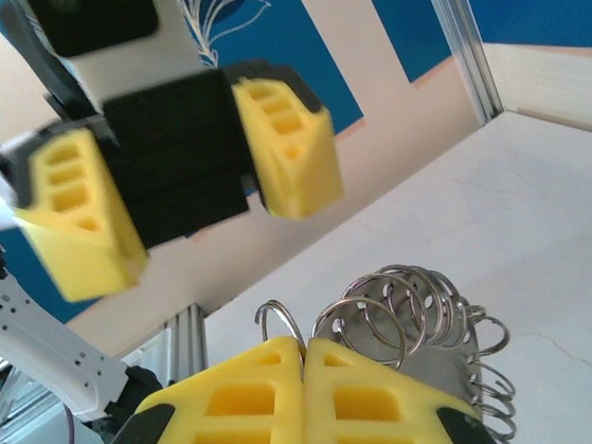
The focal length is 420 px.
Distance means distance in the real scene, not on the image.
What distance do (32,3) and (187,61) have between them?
5.4 cm

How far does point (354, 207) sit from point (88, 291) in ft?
2.534

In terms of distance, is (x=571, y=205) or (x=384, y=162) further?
(x=384, y=162)

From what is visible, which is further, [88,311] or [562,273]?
[88,311]

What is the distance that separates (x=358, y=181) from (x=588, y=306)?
1.571ft

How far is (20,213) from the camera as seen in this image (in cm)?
11.9

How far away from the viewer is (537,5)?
586 mm

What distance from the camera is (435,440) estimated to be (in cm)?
5.6

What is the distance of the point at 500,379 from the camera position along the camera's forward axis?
0.424 meters

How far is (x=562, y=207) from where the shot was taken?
543 mm

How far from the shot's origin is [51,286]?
77.5 centimetres

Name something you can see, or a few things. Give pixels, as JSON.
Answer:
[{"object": "keyring", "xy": [420, 305]}]

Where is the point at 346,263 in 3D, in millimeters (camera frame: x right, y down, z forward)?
(85, 69, 700)

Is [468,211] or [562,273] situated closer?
[562,273]

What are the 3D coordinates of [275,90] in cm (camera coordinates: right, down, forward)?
(-0.8, -5.0, 15.7)

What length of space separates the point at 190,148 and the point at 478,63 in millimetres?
765

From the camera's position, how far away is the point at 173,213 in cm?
18.7

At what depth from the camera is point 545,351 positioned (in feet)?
1.382
